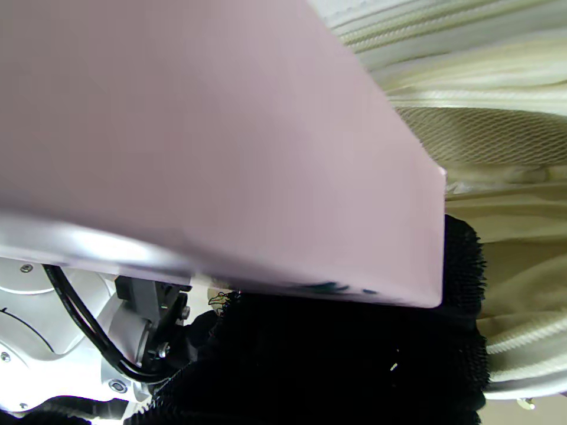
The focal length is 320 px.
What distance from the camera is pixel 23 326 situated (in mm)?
170

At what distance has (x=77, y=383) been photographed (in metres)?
0.182

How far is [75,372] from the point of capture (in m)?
0.178

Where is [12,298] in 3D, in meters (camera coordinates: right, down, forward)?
(-0.162, 0.051, 0.175)

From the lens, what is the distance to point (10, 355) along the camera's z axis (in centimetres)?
16.4

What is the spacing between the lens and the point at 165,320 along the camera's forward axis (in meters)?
0.187

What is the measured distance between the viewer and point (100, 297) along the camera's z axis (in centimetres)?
18.0

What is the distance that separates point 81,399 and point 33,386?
0.097ft

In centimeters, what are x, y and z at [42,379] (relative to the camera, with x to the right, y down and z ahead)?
(-14.4, 10.0, 17.4)

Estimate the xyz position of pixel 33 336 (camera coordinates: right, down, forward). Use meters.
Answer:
(-0.146, 0.072, 0.170)

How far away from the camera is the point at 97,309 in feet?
0.583

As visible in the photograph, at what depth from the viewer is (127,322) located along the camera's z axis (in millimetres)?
179

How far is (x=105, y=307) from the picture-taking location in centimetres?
17.9
